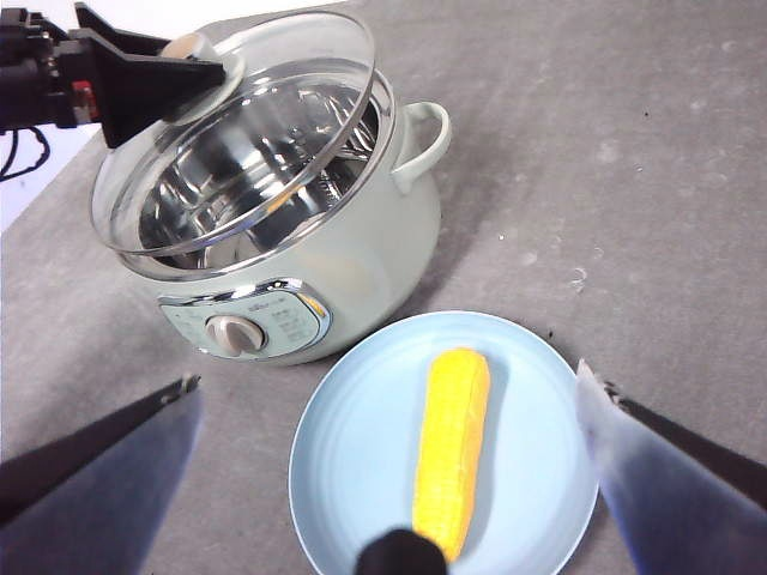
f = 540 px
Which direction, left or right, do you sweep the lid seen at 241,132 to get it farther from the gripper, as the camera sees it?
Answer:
left
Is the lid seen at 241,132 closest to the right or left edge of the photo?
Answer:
left
